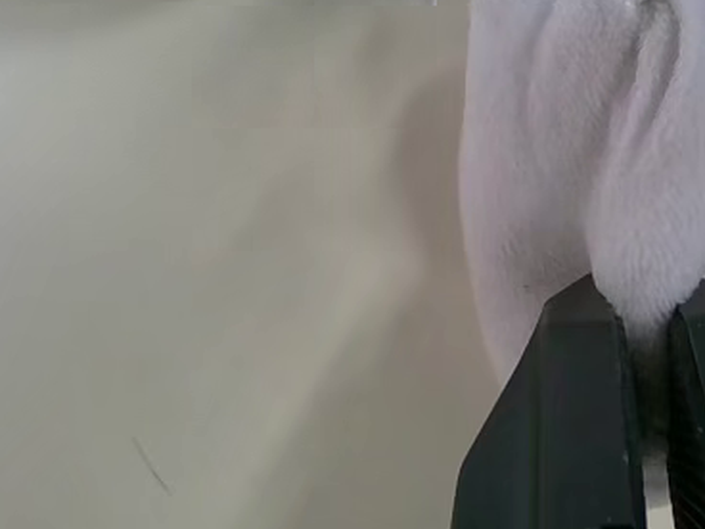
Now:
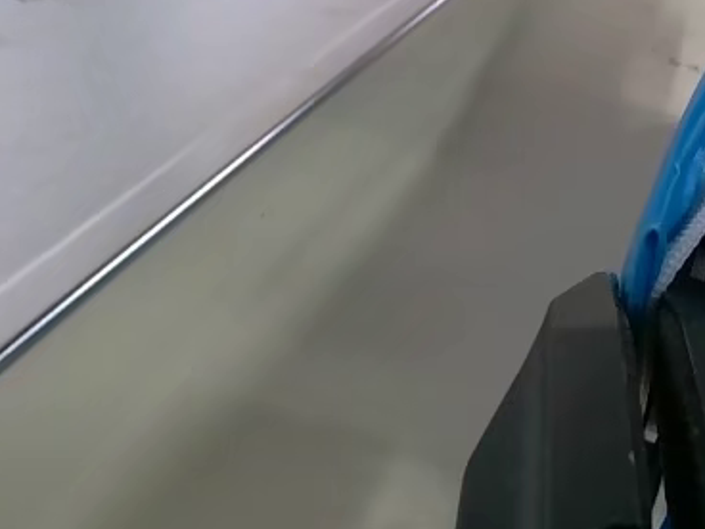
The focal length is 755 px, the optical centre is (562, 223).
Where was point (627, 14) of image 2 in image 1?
out of view
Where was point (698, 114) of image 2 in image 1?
moved
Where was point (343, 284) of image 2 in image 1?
out of view
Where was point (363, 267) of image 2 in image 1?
out of view
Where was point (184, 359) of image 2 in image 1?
out of view
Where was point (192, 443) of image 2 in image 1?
out of view
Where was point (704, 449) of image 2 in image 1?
on the gripper
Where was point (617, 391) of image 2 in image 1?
on the gripper
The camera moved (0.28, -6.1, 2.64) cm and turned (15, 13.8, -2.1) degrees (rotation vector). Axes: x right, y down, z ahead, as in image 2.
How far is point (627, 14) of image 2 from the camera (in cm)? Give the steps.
In image 1: out of view, so can't triangulate
Estimated depth: about 32.0 cm
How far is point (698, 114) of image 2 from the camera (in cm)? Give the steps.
In image 1: it moved, so can't triangulate
Estimated depth: about 10.0 cm
